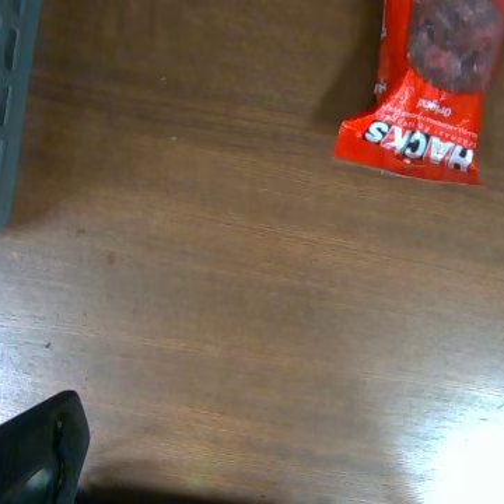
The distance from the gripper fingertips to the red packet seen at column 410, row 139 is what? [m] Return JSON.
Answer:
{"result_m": 0.285}
